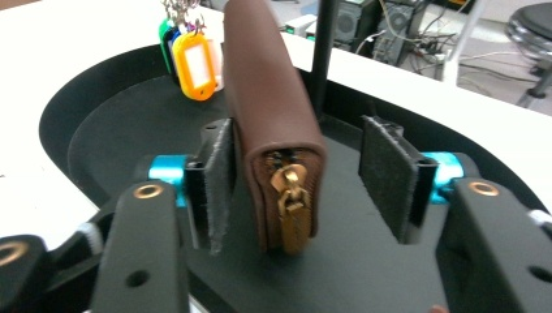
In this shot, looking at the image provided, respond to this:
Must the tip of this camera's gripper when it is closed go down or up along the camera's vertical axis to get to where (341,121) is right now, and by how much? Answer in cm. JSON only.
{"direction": "up", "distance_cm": 3.1}

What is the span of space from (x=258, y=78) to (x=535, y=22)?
878mm

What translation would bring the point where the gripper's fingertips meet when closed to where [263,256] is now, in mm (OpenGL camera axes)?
(-15, -43, -28)

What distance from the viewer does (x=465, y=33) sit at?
132.2 centimetres

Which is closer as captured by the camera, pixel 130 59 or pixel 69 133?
pixel 69 133

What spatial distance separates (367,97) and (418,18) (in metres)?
1.517

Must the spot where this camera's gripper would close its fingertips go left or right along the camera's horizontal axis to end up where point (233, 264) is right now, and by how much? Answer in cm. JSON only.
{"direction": "left", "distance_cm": 2.9}

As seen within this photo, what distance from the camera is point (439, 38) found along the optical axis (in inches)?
65.38

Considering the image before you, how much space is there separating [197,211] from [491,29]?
2420 mm

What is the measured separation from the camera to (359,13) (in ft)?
4.109

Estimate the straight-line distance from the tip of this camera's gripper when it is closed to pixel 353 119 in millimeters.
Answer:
105

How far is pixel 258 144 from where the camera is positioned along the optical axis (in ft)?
0.326

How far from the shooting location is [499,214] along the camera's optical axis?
0.200 ft

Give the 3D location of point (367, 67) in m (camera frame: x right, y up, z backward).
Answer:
(0.098, 0.095, -0.302)

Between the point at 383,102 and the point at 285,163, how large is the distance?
109mm

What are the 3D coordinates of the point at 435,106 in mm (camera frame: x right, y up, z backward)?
(135, 42, -239)

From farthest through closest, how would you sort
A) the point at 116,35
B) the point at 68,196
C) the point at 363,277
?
the point at 116,35
the point at 68,196
the point at 363,277

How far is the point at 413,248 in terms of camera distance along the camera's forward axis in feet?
0.472

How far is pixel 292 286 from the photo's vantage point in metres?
0.131

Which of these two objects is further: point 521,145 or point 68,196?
point 521,145

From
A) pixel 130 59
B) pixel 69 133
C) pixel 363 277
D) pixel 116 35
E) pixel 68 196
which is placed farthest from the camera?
pixel 116 35

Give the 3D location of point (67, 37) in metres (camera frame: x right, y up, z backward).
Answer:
(-0.234, 0.133, -0.315)

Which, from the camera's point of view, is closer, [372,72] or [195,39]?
[195,39]

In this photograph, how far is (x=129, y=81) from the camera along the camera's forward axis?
23.6 centimetres

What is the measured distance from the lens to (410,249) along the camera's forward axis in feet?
0.470

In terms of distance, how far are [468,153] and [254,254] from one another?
131mm

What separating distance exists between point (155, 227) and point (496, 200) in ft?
0.253
